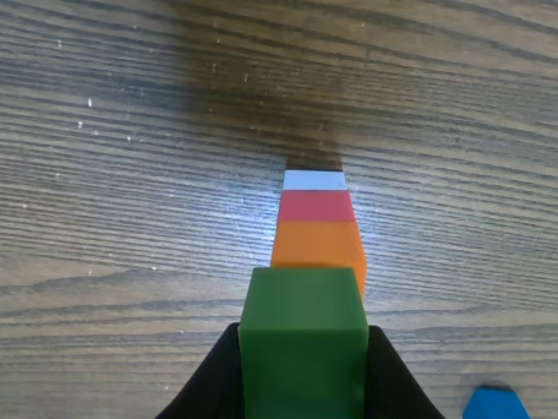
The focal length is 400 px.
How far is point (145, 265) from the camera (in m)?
0.198
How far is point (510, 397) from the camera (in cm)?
23.1
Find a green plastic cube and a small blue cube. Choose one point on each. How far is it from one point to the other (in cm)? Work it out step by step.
Green plastic cube: at (302, 311), depth ≈ 8.6 cm
Small blue cube: at (499, 414), depth ≈ 22.0 cm
Difference across the image ≈ 13.9 cm
Depth difference = 22.0 - 8.6 = 13.4 cm
Straight-line distance = sqrt(difference across the image^2 + depth difference^2) = sqrt(13.9^2 + 13.4^2) = 19.3 cm
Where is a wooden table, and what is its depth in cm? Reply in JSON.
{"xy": [58, 184], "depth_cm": 18.0}
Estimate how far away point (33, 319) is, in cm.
21.3
